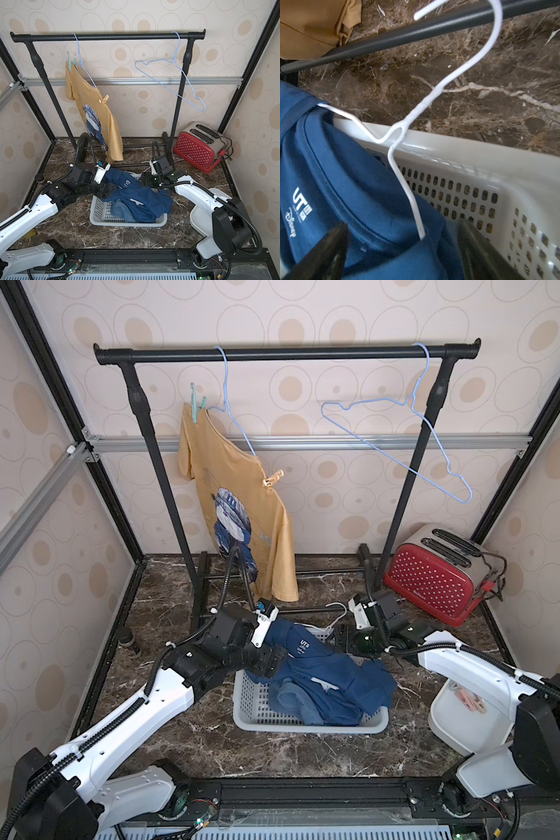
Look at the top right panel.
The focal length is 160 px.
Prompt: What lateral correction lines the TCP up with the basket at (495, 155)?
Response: Right 2.0 inches.

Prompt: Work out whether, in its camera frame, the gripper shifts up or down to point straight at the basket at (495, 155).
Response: Up.

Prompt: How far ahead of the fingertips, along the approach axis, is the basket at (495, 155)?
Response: 0.5 inches.

